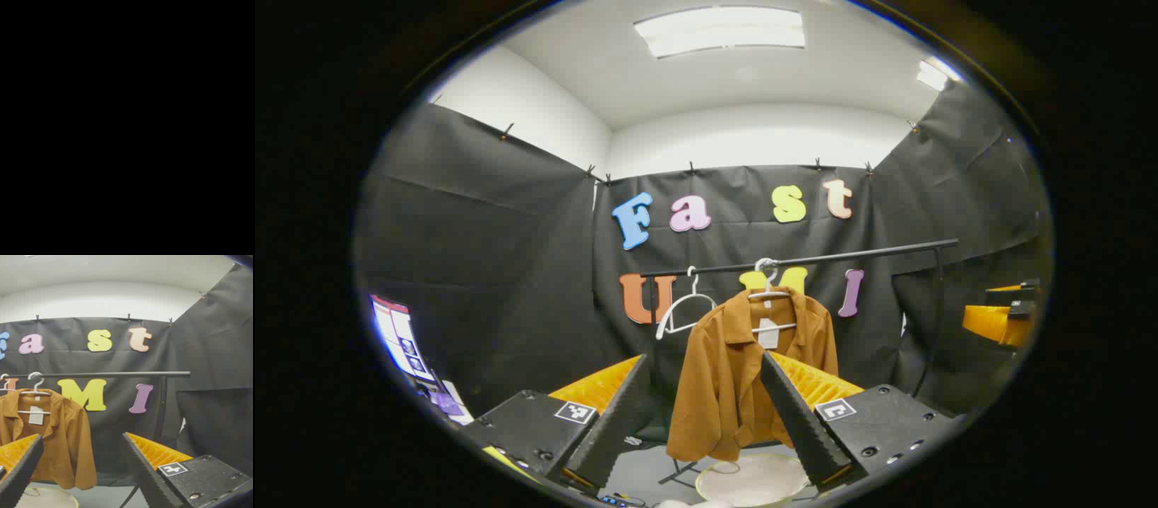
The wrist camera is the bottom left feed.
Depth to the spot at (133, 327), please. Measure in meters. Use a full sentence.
The distance from the camera to the spot at (133, 327) is 1.17 m.
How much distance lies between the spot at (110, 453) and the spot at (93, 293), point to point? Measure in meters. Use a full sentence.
The Euclidean distance from the spot at (110, 453) to the spot at (93, 293) measures 1.69 m.
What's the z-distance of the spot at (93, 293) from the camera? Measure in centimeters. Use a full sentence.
From where the picture was taken, the spot at (93, 293) is about 123 cm away.
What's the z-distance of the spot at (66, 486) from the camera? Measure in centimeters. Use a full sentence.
The camera sees the spot at (66, 486) at a depth of 37 cm.
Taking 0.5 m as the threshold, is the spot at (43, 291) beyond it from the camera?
Yes.
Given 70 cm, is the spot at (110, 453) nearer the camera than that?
No.
